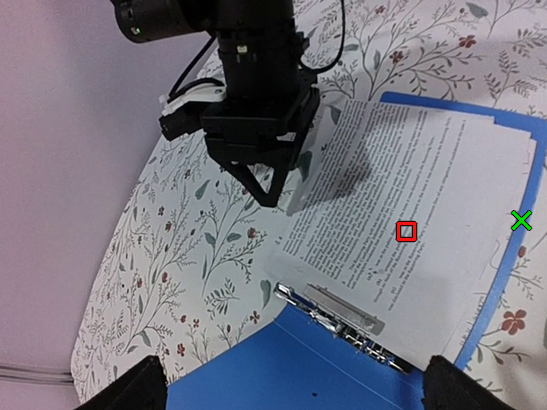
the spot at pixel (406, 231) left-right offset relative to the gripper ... right: 86 millimeters
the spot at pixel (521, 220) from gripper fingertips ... 189 millimeters
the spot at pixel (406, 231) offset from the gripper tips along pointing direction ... 142 millimeters
